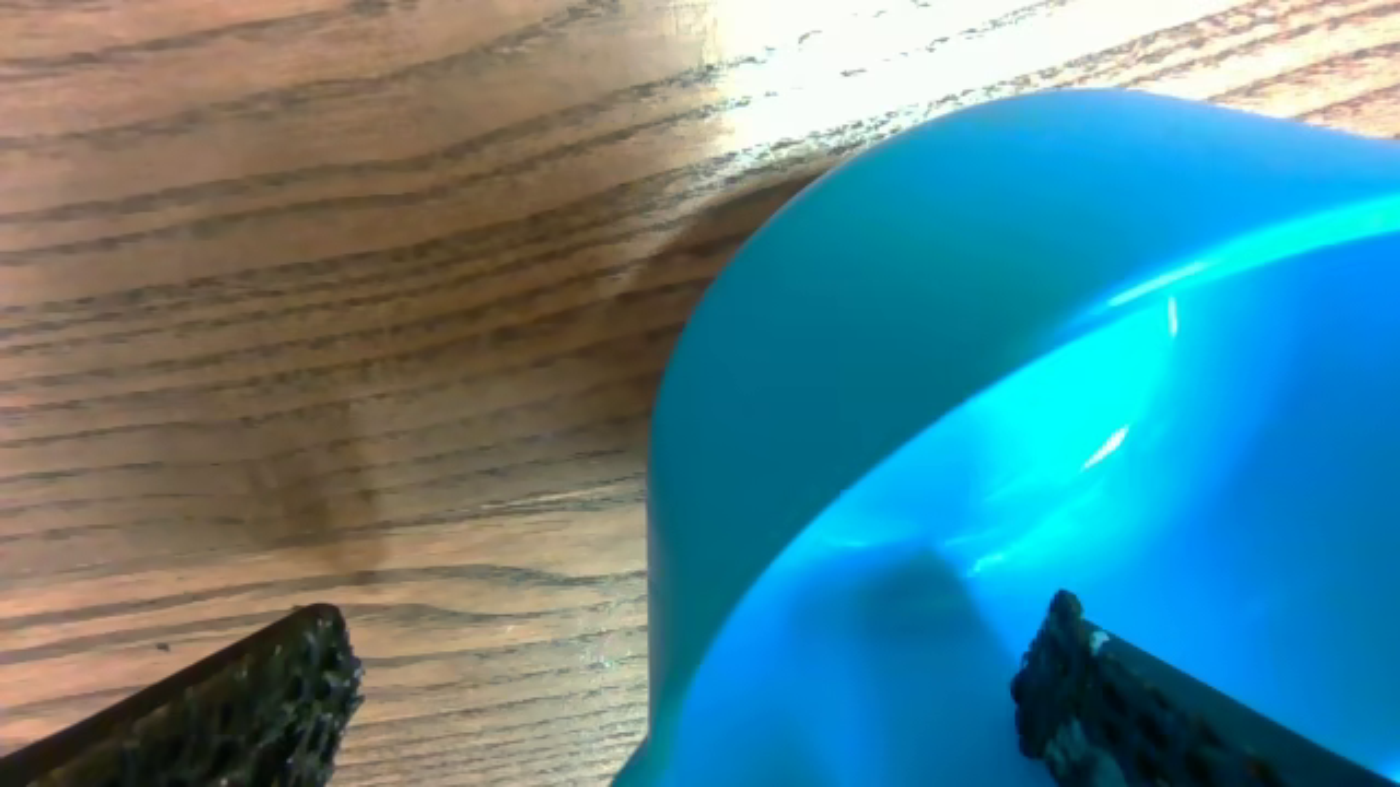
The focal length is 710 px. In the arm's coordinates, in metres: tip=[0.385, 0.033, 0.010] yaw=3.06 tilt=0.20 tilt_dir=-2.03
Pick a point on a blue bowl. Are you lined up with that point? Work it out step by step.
Blue bowl: at (1018, 423)
Spot straight below the gripper: (689, 580)
Offset right in the picture ≈ 0.050 m
Offset up in the picture ≈ 0.025 m
Picture right, in the arm's axes = (cos(yaw), sin(yaw)) = (cos(3.06), sin(3.06)) = (-0.997, 0.082)
Picture up, in the arm's axes = (-sin(yaw), cos(yaw)) = (-0.082, -0.997)
Move = offset right × picture right + offset up × picture up = 0.050 × (-0.997, 0.082) + 0.025 × (-0.082, -0.997) = (-0.052, -0.021) m
Goal = tip + move = (0.385, 0.033) + (-0.052, -0.021) = (0.333, 0.012) m
Distance to move = √((-0.052)² + (-0.021)²) = 0.056 m
Lined up (within 0.02 m)? 0.056 ≥ 0.02, so no
